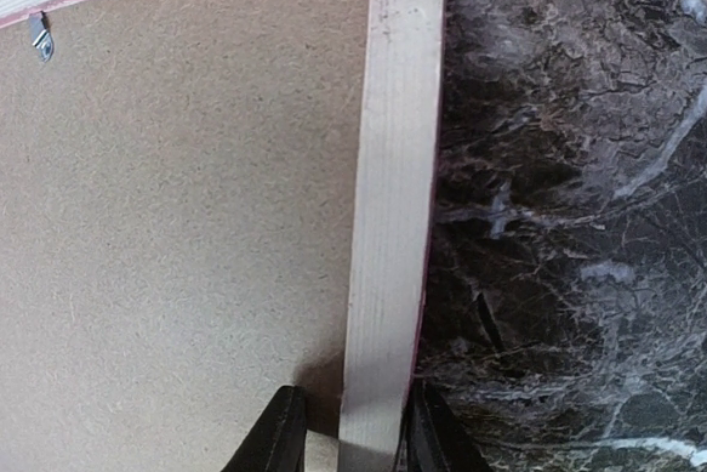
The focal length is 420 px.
**How far left or right, up or down, and forward or back must the fingertips move to reach the small metal clip at (39, 27)?**
Left 11.6 centimeters; up 9.2 centimeters; forward 6.5 centimeters

